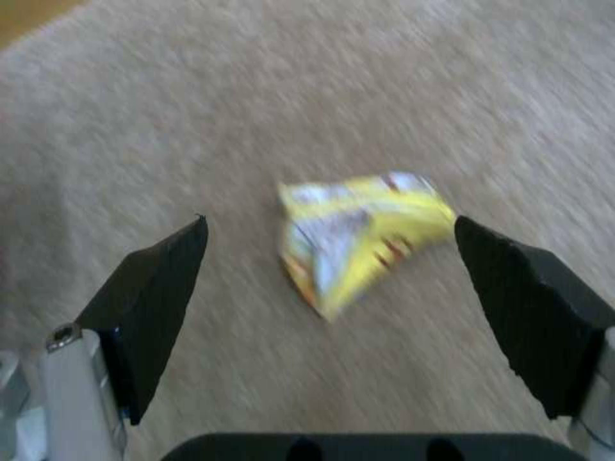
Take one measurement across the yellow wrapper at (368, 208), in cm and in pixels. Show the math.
True span ≈ 9.6 cm
Edges: (285, 267), (416, 175)
Span in the image = √((416 − 285)² + (267 − 175)²) = 160 px
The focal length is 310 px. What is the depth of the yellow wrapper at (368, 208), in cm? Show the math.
Distance from the camera = focal length × true span / span in the image = 310 × 9.6 / 160 = 18.6 cm
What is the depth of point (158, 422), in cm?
17.7
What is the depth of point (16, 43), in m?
0.330
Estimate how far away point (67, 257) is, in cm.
22.2
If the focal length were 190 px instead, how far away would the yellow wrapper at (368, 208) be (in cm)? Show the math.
Distance from the camera = focal length × true span / span in the image = 190 × 9.6 / 160 = 11.4 cm
